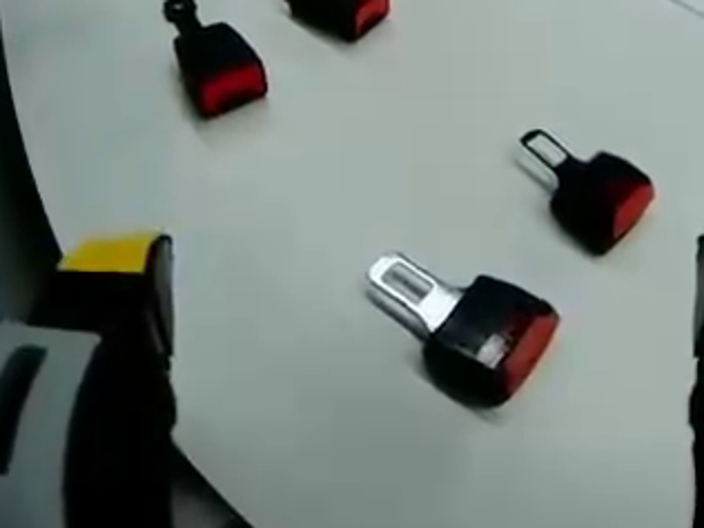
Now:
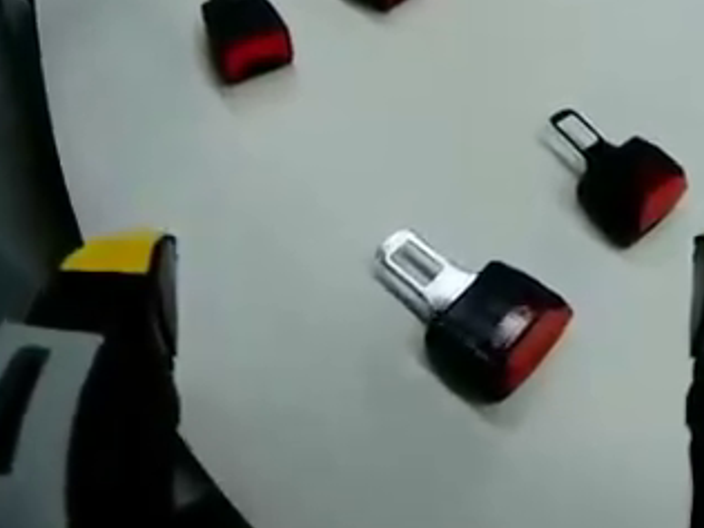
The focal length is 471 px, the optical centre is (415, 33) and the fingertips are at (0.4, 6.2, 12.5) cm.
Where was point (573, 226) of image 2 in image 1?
[549, 238]
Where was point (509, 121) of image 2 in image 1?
[477, 144]
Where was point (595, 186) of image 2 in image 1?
[568, 199]
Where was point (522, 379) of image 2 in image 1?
[519, 384]
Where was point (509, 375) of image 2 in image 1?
[507, 380]
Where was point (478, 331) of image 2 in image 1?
[473, 341]
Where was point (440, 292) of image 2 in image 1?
[432, 309]
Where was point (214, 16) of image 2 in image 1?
[186, 51]
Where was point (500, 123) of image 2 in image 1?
[469, 146]
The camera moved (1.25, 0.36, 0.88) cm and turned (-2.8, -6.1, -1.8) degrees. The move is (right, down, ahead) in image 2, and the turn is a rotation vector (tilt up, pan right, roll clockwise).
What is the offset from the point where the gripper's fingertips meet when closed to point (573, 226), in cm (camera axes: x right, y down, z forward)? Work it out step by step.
In image 1: (549, 238)
Lens distortion: too large to triangulate
Estimated depth ≈ 21.7 cm
Right of the camera ≈ 8.1 cm
Down from the camera ≈ 9.8 cm
From the fingertips = (right, down, depth) - fingertips = (8.1, 9.8, 21.7) - (0.4, 6.2, 12.5) = (7.7, 3.6, 9.2) cm
Between the fingers? no
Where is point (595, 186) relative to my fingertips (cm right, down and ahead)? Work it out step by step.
In image 1: (568, 199)
Lens distortion: too large to triangulate
Estimated depth ≈ 21.5 cm
Right of the camera ≈ 9.0 cm
Down from the camera ≈ 7.6 cm
From the fingertips = (right, down, depth) - fingertips = (9.0, 7.6, 21.5) - (0.4, 6.2, 12.5) = (8.6, 1.4, 9.0) cm
Between the fingers? no
